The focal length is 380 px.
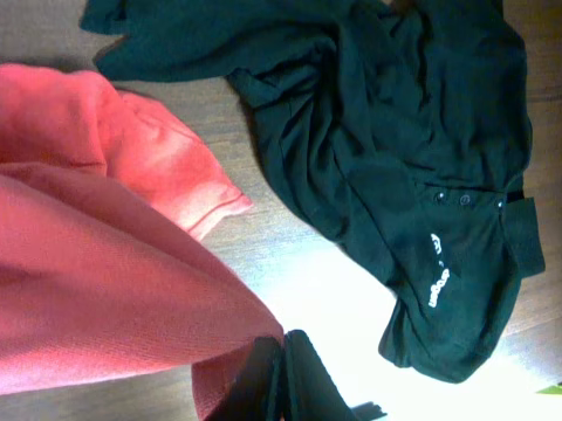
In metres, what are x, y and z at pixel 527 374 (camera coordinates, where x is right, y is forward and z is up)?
(0.329, 0.504, -0.220)

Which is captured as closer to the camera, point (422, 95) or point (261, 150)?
point (261, 150)

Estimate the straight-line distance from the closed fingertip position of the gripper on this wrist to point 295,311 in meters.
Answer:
0.318

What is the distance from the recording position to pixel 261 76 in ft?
1.195

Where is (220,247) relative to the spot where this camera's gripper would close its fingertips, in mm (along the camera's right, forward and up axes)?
(-60, 284, -2)

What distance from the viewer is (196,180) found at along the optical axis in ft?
1.113

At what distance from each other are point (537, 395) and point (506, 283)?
18.5 centimetres

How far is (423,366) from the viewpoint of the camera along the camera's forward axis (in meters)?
0.441

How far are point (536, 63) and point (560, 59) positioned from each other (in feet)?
0.137

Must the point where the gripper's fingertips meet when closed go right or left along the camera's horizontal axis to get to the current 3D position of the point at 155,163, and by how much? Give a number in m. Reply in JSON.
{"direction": "left", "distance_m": 0.106}

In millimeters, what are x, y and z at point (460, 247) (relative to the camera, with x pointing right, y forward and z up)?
(215, 455, -44)

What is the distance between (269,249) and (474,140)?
0.273m

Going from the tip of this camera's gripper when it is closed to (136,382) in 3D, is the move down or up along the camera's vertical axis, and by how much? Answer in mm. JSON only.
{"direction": "down", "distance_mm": 130}

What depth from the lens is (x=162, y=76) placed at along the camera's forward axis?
0.351 metres

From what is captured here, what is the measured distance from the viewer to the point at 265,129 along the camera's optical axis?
1.207 feet

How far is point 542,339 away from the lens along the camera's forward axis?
51.1 cm

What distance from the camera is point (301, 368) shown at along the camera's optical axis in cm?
7.0

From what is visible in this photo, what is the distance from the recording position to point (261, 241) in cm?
39.0

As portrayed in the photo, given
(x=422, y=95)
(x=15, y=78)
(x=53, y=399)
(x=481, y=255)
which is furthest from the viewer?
(x=481, y=255)

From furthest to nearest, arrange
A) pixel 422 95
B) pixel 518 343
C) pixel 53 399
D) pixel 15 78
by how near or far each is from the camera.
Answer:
pixel 518 343
pixel 422 95
pixel 53 399
pixel 15 78

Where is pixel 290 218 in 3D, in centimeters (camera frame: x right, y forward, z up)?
(1.0, 39.8, -0.8)

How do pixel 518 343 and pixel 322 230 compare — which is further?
pixel 518 343

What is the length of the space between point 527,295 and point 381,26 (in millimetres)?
390

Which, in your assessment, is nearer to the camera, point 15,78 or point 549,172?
point 15,78

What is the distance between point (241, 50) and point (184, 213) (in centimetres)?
16.0

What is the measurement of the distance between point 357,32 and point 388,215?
0.650 ft

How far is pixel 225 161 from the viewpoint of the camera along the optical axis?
376 millimetres
